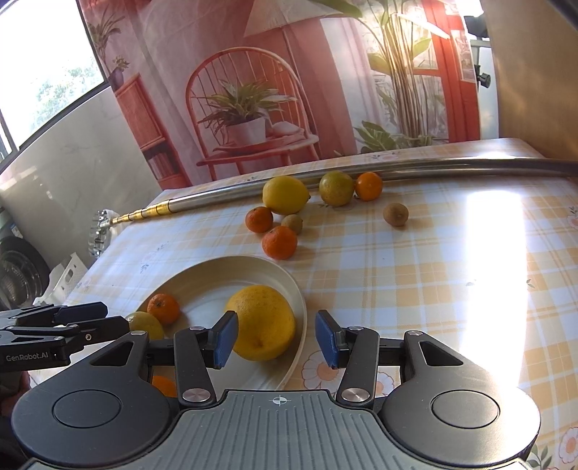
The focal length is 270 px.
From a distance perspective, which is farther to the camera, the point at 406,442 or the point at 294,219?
the point at 294,219

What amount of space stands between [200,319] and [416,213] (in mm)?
274

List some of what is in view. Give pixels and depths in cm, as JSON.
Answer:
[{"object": "yellow fruit", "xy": [260, 321], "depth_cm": 18.3}, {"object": "green fruit", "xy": [146, 324], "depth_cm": 23.2}, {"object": "lemon", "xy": [285, 194], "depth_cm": 35.3}, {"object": "greenish fruit", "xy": [335, 188], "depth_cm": 33.4}]

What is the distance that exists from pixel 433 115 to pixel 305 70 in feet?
1.246

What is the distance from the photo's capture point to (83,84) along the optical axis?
3.435 ft

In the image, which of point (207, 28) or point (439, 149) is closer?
point (439, 149)

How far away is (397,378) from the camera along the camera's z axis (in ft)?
0.527

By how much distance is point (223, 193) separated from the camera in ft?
1.546

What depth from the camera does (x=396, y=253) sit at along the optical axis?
0.259 m

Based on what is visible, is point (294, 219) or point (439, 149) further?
point (439, 149)

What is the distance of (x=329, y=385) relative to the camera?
0.180 meters

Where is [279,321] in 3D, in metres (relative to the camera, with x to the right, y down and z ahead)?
(0.001, 0.047, 0.186)

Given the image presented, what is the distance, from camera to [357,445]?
4.2 cm

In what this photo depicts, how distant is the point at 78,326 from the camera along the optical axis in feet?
0.528

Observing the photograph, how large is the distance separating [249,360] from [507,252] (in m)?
0.271

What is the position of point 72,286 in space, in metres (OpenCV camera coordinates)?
(-0.968, 0.153, 1.004)

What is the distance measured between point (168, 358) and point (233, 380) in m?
0.135

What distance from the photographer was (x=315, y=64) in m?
0.616
